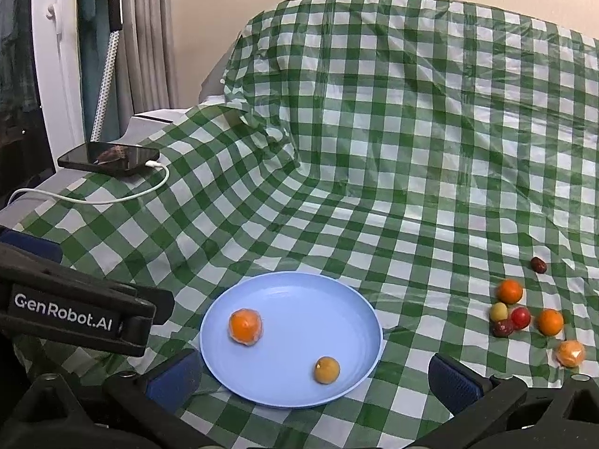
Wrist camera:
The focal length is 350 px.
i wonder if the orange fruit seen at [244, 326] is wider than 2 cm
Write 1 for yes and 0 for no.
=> 1
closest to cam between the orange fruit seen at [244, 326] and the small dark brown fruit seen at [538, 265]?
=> The orange fruit
